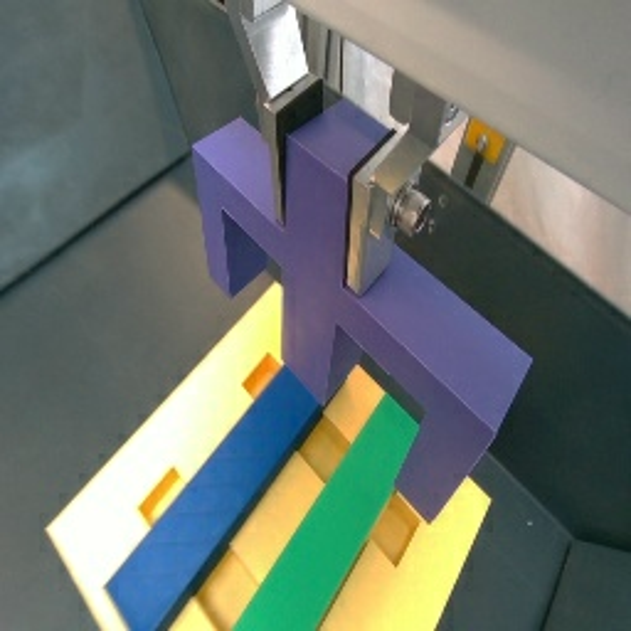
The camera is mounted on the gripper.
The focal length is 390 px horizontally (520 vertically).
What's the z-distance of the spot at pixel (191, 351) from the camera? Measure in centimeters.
The camera is 39.1 centimeters from the spot at pixel (191, 351).

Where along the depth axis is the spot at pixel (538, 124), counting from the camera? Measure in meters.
Estimated at 0.064 meters.

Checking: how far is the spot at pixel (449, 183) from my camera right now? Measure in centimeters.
Roughly 30.3 centimeters.

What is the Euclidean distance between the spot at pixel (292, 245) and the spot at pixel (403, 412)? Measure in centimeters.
They're about 17.6 centimeters apart.

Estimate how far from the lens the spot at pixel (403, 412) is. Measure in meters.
Roughly 0.291 meters.

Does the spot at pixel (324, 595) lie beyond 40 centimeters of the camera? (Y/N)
N

